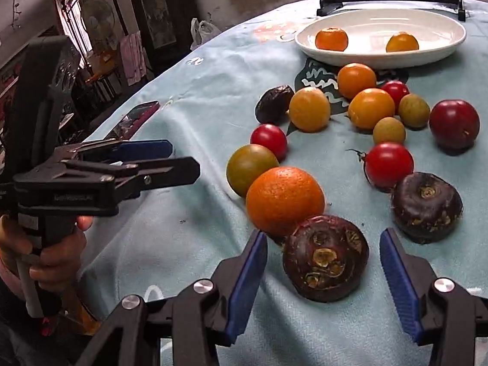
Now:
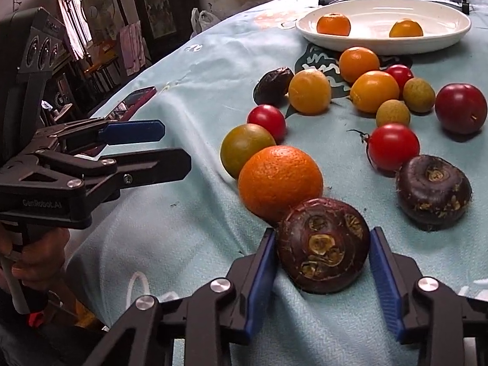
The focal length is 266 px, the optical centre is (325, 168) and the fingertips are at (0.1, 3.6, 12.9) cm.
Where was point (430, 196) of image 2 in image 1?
[421, 212]
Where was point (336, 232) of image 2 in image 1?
[338, 246]
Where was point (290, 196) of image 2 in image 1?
[295, 213]
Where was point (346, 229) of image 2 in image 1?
[347, 244]
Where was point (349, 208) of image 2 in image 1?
[350, 225]
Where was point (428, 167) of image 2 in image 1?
[420, 184]
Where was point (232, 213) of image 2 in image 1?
[239, 228]
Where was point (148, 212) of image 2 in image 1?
[160, 227]
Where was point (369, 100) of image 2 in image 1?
[366, 117]
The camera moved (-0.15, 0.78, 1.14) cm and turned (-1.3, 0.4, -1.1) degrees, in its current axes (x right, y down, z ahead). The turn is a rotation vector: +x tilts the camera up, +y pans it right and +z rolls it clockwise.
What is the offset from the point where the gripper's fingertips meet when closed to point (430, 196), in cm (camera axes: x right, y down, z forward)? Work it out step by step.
Same point in image 1: (421, 212)
Lens distortion: small
With the camera's turn undone = (421, 212) rotated by (1.3, -0.4, 1.1) degrees = (418, 208)
Shift in x = 418 - 430 = -12 px
Pixels from centre = 418 - 325 = 93 px
Depth = (focal length × move right - pixels from centre × move ahead) / shift = (266 × (-0.15) - 93 × 1.14) / (-12) = (-39.9 - 106.02) / (-12) = -145.92 / (-12) = 12.2 cm
Right of the camera ≈ 5.1 cm
Down from the camera ≈ 1.4 cm
Offset = (right, down, depth) - fingertips = (5.1, 1.4, 12.2) - (0.1, 3.6, 12.9) = (5.0, -2.2, -0.7) cm
Would the fingertips close on that exact spot? no
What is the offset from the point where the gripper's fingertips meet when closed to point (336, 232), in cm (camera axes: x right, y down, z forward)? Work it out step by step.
Same point in image 1: (338, 246)
Lens distortion: too large to triangulate
Estimated depth ≈ 11.0 cm
Right of the camera = (x - centre x) × depth / focal length = (336 - 325) × 11.0 / 266 = 0.5 cm
Down from the camera = (y - centre y) × depth / focal length = (232 - 168) × 11.0 / 266 = 2.6 cm
Offset = (right, down, depth) - fingertips = (0.5, 2.6, 11.0) - (0.1, 3.6, 12.9) = (0.4, -1.0, -1.9) cm
Would the fingertips close on that exact spot? maybe
